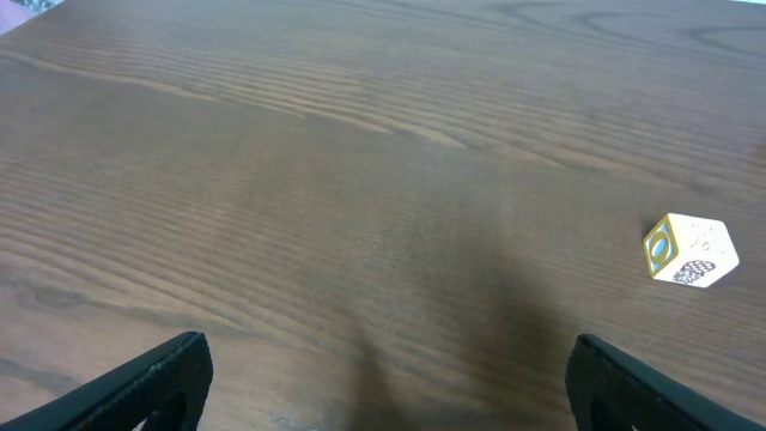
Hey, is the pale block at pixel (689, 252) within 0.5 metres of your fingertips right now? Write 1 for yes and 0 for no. 1
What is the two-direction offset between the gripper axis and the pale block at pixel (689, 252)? right by 0.166 metres; down by 0.038 metres
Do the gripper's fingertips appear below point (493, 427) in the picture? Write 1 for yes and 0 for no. 0
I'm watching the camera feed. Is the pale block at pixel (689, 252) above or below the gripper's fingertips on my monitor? above
